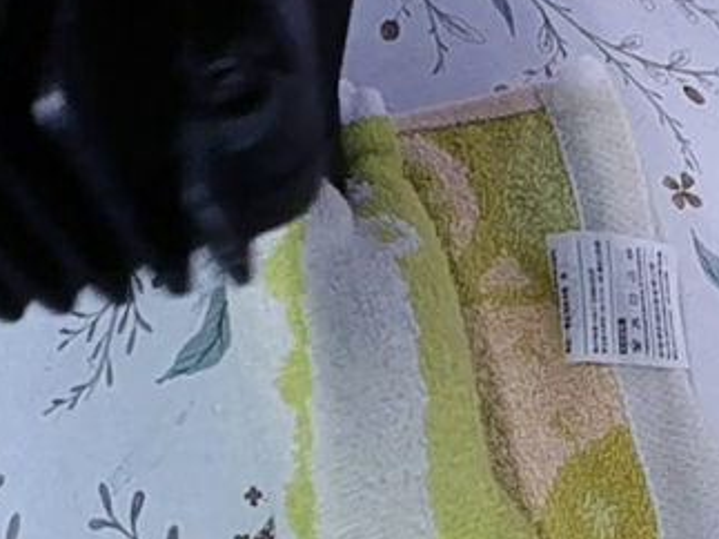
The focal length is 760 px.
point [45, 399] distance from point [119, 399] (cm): 2
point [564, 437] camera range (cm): 15
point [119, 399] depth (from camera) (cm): 16
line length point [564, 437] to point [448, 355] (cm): 4
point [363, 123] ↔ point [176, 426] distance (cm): 8
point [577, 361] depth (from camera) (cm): 16
